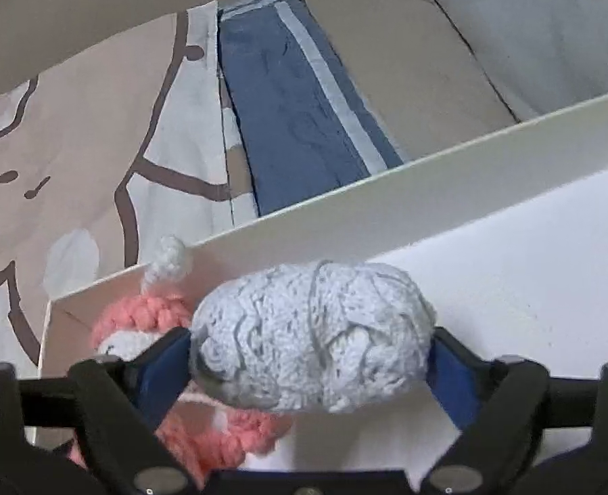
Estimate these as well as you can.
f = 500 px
1. What's the range from the camera to the surface at (x=284, y=392)? Tell me briefly.
Looks like 4.9 inches.
2. What depth does the camera see the surface at (x=109, y=452) at? Tell me briefly.
Its depth is about 2.5 inches.
3. Tell me how far into the scene the surface at (x=576, y=95) sits, measured from the camera. Tell me briefly.
9.5 inches or so.
